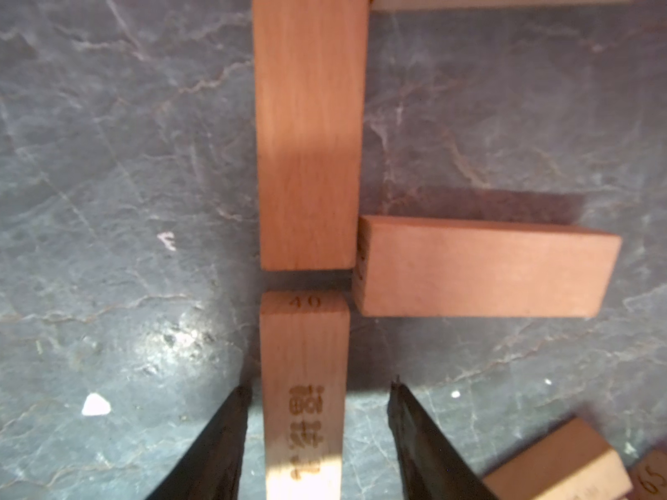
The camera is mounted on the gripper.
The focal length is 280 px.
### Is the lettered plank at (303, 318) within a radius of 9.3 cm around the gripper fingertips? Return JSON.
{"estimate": true}

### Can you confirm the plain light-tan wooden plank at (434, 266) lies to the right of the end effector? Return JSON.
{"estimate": true}

